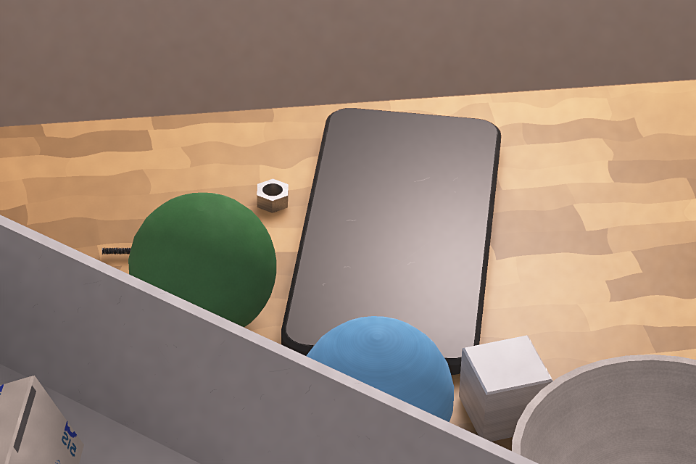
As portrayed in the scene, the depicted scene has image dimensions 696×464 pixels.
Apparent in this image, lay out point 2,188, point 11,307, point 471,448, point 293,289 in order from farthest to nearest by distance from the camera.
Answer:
point 2,188, point 293,289, point 11,307, point 471,448

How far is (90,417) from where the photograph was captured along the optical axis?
2.618 feet

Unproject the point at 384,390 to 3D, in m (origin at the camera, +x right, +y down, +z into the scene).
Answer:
(0.013, 0.055, 0.745)

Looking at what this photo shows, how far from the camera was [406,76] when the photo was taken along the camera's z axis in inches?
51.21

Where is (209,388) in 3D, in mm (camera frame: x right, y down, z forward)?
(-49, 55, 753)

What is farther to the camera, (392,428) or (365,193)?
(365,193)

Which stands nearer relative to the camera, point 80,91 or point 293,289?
point 293,289

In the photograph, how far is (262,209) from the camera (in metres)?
0.90

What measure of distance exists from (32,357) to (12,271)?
0.04 meters

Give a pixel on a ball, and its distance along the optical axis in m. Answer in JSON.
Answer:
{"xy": [207, 255], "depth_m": 0.798}

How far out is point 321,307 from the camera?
0.84 m

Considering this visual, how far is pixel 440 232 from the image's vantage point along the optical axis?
87.7 cm

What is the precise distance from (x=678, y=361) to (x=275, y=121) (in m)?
0.24

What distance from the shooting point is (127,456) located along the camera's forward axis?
2.568 feet

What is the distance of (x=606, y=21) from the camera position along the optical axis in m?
1.30

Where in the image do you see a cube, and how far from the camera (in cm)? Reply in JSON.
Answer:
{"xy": [500, 384], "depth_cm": 78.2}

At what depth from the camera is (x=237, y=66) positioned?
50.34 inches

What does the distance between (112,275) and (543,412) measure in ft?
0.53

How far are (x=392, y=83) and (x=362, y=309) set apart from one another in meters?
0.48
